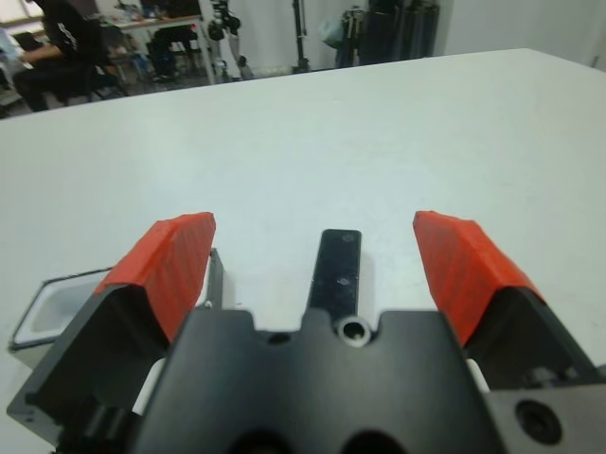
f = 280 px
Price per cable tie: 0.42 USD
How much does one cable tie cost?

0.42 USD

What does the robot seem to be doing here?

Reaching for a tabletop object

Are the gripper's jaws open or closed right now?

They are open

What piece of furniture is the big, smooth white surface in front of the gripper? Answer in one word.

Table

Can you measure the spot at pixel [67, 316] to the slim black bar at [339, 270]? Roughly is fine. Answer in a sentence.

I'd say 163 mm.

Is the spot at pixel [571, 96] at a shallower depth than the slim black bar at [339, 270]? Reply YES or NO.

NO

